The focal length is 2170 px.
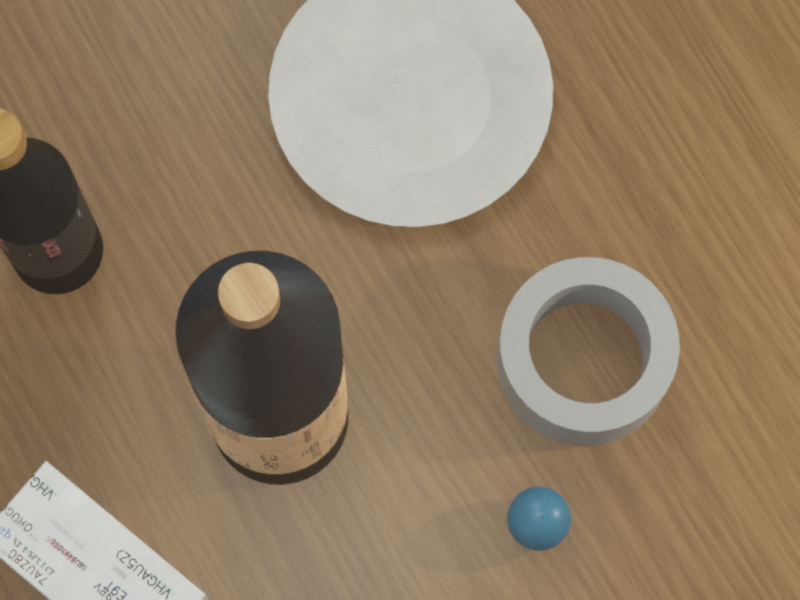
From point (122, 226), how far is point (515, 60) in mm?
280

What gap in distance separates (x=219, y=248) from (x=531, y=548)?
0.923ft

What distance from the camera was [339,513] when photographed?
4.479ft

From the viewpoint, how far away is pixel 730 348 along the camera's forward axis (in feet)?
4.57

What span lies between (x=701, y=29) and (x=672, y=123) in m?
0.07

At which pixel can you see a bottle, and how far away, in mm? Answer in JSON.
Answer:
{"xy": [266, 364], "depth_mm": 1118}

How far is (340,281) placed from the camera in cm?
140.3

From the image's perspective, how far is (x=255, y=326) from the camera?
1088 mm

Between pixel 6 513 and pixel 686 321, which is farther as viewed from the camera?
pixel 686 321

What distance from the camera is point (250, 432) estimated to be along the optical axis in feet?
3.96

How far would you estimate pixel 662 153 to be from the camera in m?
1.43

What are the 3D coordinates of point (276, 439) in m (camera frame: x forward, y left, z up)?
(1.225, 0.070, -0.079)

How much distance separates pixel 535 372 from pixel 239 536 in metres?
0.21

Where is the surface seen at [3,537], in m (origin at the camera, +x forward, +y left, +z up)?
(1.286, 0.235, -0.141)

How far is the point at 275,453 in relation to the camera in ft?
4.15

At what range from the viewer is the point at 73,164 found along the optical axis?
142.3 cm
